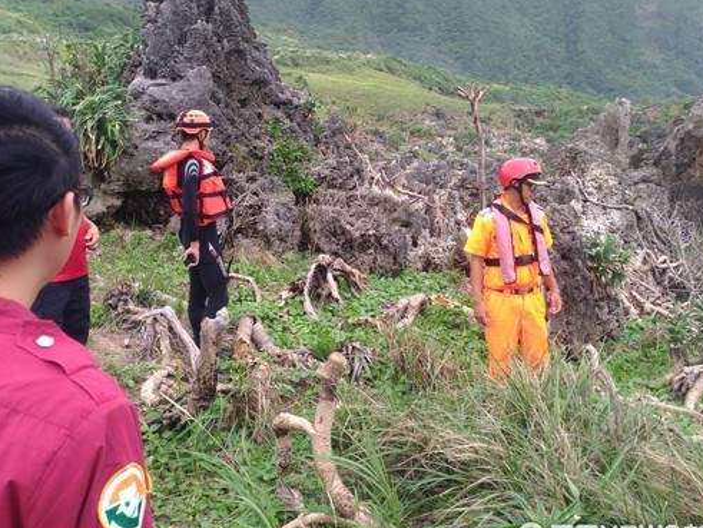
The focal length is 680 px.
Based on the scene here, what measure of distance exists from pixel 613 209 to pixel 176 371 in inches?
303

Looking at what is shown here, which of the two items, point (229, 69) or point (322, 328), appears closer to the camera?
point (322, 328)

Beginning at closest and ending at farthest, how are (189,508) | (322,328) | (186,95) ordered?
(189,508), (322,328), (186,95)

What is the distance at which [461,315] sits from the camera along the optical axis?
6.56 meters

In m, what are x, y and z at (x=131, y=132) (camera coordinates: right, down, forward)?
(-2.82, -1.68, 8.56)

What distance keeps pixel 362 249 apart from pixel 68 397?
7.23 m

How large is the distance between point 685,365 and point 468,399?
3737mm

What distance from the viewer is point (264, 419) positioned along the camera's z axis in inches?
141

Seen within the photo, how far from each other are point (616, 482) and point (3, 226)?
2.39m

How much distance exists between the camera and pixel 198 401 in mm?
3730

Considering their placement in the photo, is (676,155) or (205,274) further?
(676,155)

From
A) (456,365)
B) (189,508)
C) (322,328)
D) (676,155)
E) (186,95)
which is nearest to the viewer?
(189,508)

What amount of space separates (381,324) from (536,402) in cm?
253

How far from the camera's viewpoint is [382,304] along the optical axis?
22.6ft

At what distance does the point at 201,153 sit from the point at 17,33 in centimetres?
3994

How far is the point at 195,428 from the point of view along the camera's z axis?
361 centimetres

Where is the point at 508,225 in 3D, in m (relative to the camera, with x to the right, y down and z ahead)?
(1.02, -0.25, 4.37)

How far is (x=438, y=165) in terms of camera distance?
15.6 m

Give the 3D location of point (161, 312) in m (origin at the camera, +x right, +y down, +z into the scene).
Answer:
(-1.47, 0.38, 5.24)

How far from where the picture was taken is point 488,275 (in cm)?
451

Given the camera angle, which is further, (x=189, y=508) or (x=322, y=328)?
(x=322, y=328)

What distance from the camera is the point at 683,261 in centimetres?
833

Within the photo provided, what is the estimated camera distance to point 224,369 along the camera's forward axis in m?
4.52
